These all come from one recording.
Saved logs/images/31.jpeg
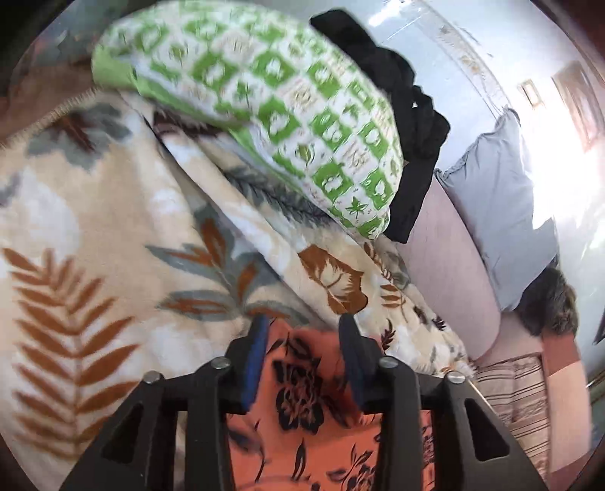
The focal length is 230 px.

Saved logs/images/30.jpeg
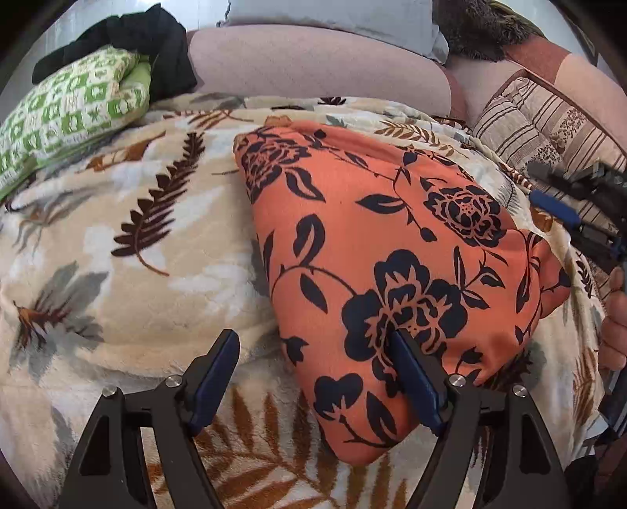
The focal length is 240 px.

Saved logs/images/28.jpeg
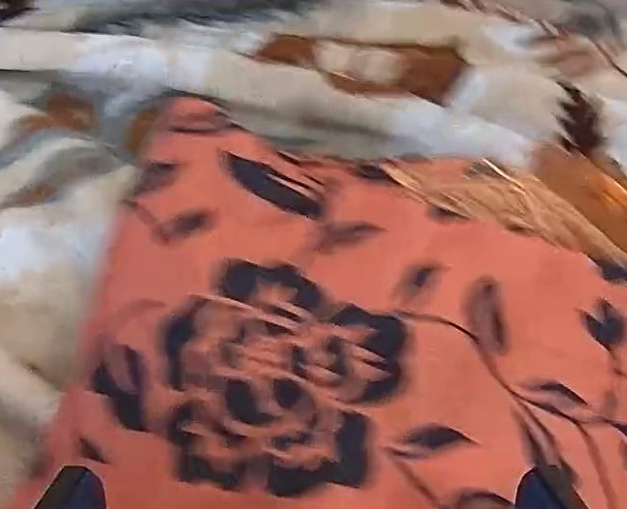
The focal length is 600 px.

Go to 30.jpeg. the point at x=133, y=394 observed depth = 63 millimeters
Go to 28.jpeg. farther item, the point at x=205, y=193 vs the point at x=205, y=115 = The point at x=205, y=115
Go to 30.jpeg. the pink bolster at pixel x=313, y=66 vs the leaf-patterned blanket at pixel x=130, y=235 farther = The pink bolster
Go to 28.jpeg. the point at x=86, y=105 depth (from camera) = 300 millimeters
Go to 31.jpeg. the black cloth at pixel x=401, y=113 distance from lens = 349 millimeters
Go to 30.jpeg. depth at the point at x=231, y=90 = 347 millimeters
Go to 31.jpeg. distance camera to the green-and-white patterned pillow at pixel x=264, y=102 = 206 millimeters
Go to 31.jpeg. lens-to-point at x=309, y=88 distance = 208 millimeters
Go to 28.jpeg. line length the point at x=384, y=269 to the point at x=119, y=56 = 208 millimeters
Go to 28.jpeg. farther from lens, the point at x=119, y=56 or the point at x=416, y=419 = The point at x=119, y=56
